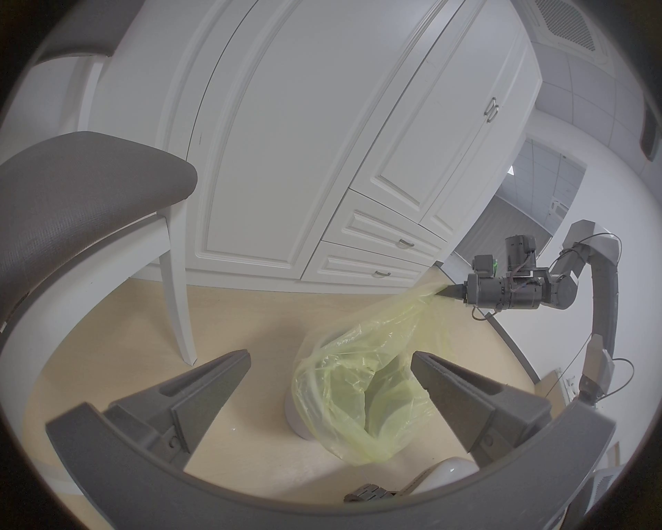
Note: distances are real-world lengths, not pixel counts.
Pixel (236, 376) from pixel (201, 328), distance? Estimated: 0.478 m.
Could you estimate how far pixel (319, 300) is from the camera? It's 0.749 m away.
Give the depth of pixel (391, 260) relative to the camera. The camera is 0.798 m from pixel (391, 260).
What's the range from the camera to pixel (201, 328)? I'd estimate 0.417 m.
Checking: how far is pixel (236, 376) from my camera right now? 0.074 m or so.
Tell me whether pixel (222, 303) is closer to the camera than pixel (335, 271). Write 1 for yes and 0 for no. 1
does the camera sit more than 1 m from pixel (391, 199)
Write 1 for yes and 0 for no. 0
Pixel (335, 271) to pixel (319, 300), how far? Around 0.144 m, point to point.
